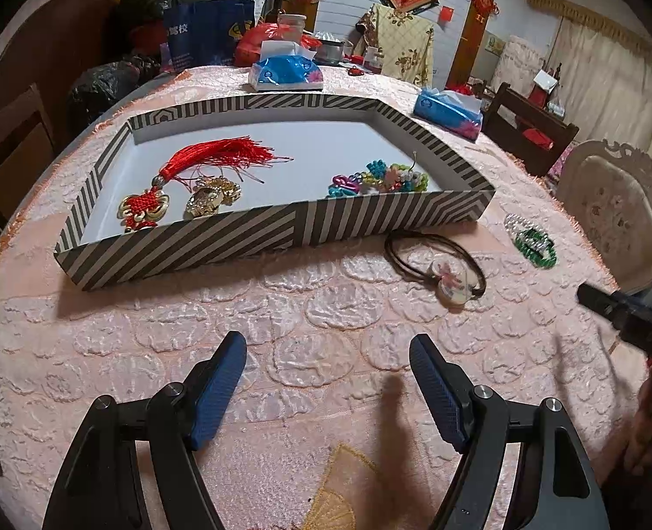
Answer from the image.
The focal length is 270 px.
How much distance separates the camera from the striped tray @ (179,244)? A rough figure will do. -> 0.12 meters
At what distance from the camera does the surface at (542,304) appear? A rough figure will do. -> 0.17 meters
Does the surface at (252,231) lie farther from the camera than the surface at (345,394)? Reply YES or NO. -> YES
